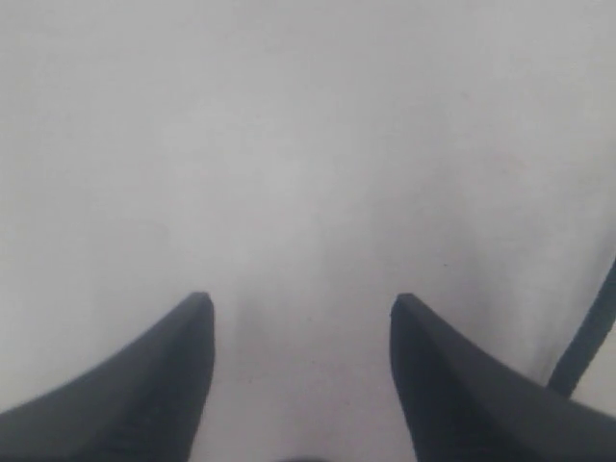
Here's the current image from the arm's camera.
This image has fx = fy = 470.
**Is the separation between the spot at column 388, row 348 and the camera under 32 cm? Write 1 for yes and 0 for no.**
1

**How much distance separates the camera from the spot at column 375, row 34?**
~16.3 cm

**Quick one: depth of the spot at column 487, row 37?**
~15.8 cm

